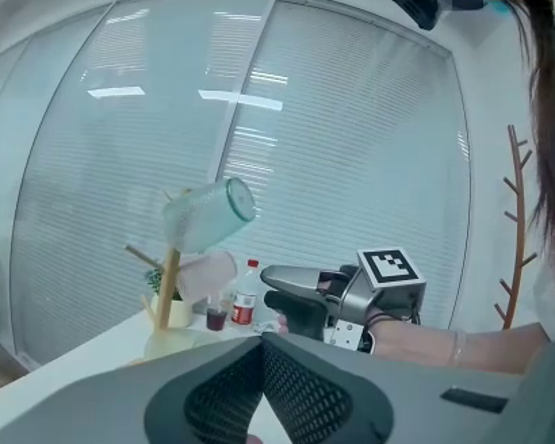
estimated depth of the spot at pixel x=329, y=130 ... 729 mm
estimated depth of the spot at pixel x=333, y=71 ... 757 mm
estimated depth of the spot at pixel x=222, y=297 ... 558 mm
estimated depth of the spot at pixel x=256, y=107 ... 716 mm
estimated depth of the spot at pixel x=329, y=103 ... 740 mm
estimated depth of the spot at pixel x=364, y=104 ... 753 mm
